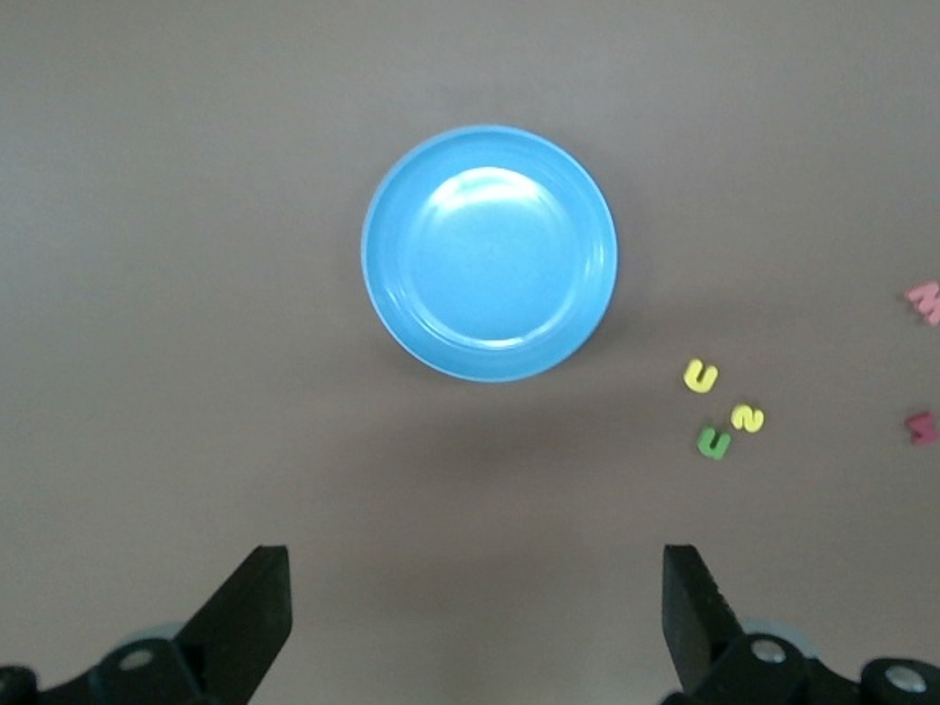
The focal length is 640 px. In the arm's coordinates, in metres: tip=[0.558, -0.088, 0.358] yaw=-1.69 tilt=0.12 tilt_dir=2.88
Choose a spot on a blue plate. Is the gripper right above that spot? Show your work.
Blue plate: pixel (489, 251)
Going straight down, the gripper lands at: (513, 304)
Gap right in the picture ≈ -0.018 m
Gap up in the picture ≈ 0.043 m
Picture right, in the arm's axes = (cos(yaw), sin(yaw)) = (cos(-1.69), sin(-1.69)) = (-0.119, -0.993)
Picture up, in the arm's axes = (-sin(yaw), cos(yaw)) = (0.993, -0.119)
Move = gap right · picture right + gap up · picture up = -0.018 · (-0.119, -0.993) + 0.043 · (0.993, -0.119) = (0.045, 0.013) m
Goal = tip + move = (0.558, -0.088) + (0.045, 0.013) = (0.603, -0.075) m
Length of the move = √(0.045² + 0.013²) = 0.047 m
Lined up (within 0.02 m)? 0.047 ≥ 0.02, so no
